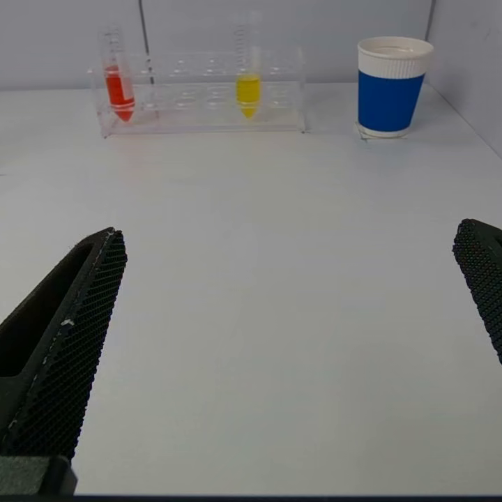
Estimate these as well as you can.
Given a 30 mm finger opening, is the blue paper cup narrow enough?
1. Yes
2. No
2.
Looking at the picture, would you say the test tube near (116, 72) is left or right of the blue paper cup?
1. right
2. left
2.
